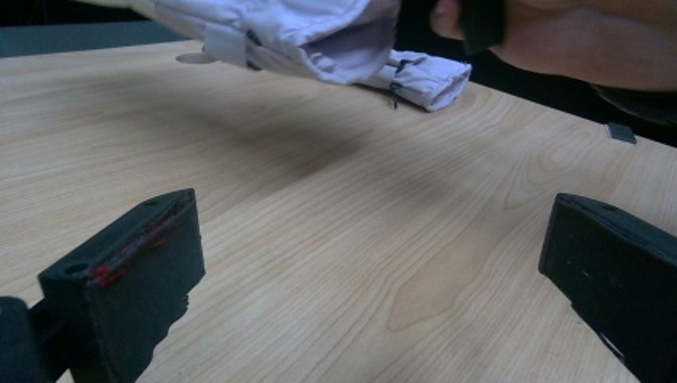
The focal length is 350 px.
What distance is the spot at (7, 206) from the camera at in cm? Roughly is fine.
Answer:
About 18 cm.
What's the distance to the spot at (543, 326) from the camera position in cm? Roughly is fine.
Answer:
About 16 cm.
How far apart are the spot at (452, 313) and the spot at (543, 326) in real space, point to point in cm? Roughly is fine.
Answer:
About 4 cm.
